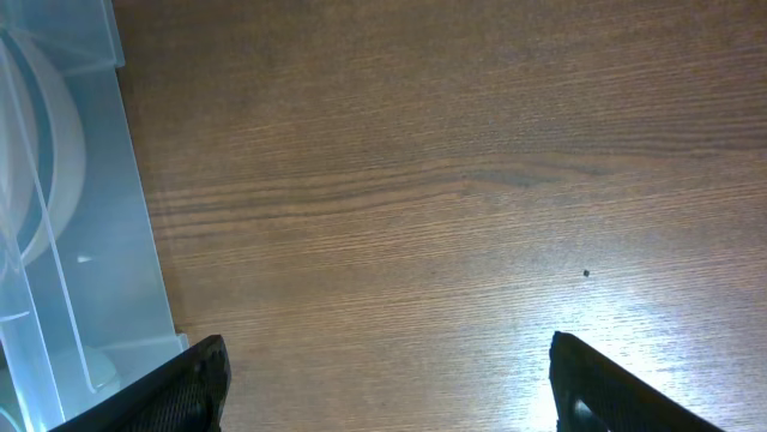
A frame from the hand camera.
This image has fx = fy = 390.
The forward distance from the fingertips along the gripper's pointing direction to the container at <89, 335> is 6 in.
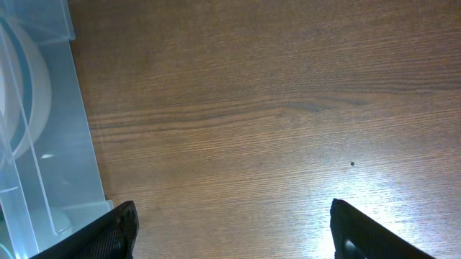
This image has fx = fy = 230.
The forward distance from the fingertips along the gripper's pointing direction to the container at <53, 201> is 6 in.
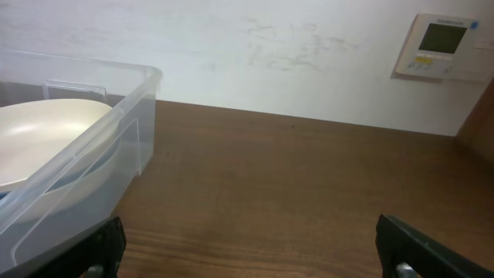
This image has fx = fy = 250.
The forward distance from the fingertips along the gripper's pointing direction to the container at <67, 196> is 4 in.
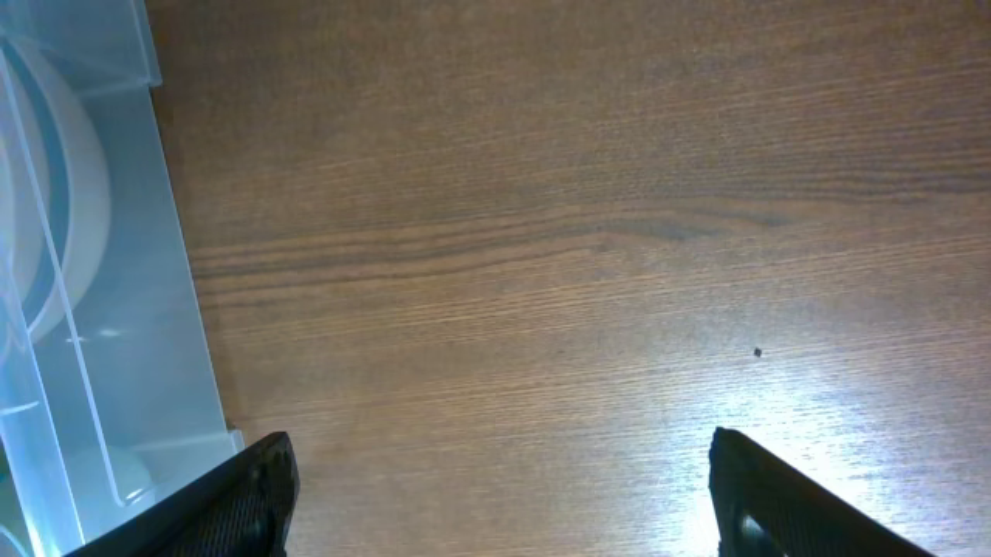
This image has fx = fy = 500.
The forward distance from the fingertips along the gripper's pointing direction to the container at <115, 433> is 6 in.
